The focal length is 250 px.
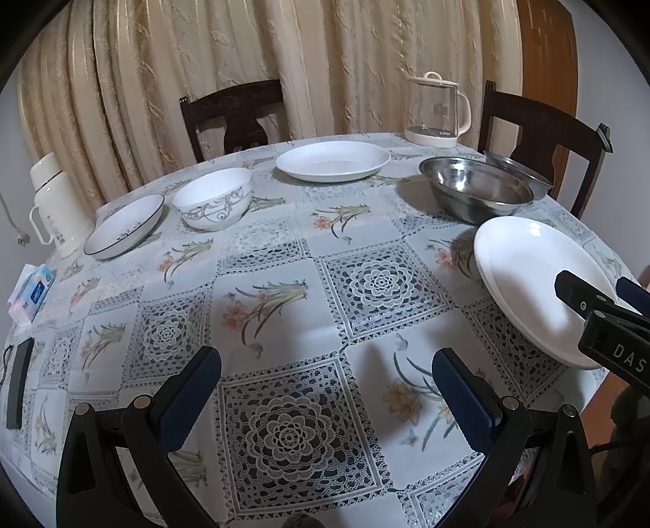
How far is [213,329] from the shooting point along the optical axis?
19.2 cm

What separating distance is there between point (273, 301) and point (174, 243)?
0.195m

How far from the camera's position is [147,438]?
0.146 ft

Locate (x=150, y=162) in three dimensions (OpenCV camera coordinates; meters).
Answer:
(-0.613, -0.394, 0.654)

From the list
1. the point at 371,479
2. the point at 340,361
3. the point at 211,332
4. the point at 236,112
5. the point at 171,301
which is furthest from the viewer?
the point at 236,112

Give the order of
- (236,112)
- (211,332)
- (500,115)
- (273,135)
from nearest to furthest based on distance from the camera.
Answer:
(211,332) → (500,115) → (236,112) → (273,135)

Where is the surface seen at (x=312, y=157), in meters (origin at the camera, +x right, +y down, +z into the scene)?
(-0.027, -0.239, 0.468)

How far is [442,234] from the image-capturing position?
0.262 meters

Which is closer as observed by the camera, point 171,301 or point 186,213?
point 171,301

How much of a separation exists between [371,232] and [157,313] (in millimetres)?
246

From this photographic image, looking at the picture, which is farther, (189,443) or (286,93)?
(286,93)

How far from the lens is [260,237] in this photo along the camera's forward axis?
0.281m

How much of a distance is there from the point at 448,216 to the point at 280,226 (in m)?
0.214

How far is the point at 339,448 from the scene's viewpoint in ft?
0.403

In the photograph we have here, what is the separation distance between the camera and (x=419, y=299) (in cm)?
19.8

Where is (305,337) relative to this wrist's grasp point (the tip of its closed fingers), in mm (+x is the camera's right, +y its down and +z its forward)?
(-15, 12, 52)

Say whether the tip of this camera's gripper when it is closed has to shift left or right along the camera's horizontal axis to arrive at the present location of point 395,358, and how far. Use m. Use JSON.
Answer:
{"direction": "right", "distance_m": 0.049}

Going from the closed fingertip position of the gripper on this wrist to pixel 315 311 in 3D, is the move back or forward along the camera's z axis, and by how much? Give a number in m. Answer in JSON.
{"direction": "forward", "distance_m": 0.069}

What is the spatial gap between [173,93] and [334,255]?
0.870 m

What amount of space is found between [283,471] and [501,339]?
7.25 inches

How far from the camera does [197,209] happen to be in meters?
0.258

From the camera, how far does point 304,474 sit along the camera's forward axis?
0.365ft

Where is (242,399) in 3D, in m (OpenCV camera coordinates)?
(-0.056, 0.084, 0.149)

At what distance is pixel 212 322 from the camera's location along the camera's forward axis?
7.77 inches

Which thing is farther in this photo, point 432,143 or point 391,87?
point 391,87

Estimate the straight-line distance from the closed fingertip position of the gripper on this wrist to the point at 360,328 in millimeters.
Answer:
61

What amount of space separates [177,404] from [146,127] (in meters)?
0.913
